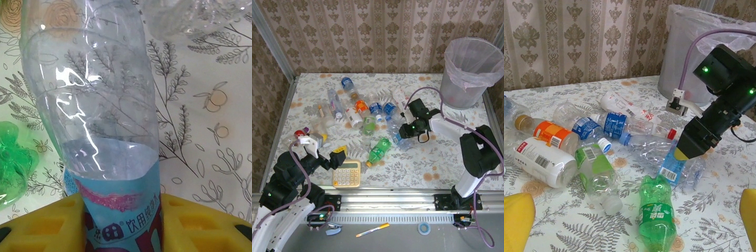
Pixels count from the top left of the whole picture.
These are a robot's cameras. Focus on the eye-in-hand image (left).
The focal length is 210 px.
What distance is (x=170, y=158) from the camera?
0.13 m

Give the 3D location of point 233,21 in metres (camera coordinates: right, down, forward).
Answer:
(0.060, -0.059, 0.116)

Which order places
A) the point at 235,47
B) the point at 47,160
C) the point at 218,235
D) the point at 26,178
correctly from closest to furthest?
1. the point at 218,235
2. the point at 235,47
3. the point at 26,178
4. the point at 47,160

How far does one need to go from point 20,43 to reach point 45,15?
0.03m

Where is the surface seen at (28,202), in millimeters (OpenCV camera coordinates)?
(-83, 65, 170)

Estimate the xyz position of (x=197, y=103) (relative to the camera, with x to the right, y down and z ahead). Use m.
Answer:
(0.043, -0.014, 0.126)

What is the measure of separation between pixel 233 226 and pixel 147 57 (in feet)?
0.34

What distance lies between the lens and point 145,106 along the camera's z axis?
0.441 feet

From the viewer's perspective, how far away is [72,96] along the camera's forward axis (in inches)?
5.73

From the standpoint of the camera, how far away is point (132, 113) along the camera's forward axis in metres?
0.14

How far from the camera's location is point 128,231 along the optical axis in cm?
6.7

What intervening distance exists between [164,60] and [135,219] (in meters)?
0.10

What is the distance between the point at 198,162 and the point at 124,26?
0.10m

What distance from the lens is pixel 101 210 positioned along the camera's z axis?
0.07 m

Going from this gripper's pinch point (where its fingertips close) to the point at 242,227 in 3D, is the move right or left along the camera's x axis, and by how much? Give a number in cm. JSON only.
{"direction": "right", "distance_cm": 3.7}

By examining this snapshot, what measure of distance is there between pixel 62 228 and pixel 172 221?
0.114ft

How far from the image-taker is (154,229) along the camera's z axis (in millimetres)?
72

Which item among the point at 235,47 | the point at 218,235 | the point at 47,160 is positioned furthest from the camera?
the point at 47,160

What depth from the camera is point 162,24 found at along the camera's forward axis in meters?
0.13

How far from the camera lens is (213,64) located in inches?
4.76

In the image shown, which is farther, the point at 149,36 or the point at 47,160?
the point at 47,160

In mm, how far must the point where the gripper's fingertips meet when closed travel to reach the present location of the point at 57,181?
85

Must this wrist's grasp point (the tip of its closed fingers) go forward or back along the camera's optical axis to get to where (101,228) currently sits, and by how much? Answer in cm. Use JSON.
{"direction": "back", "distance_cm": 2.5}

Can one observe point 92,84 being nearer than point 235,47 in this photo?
No

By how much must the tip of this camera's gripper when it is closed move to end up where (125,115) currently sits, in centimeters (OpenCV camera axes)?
(0.1, -4.3, 4.3)

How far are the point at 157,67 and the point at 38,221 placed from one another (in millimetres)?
105

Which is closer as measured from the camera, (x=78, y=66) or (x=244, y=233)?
(x=244, y=233)
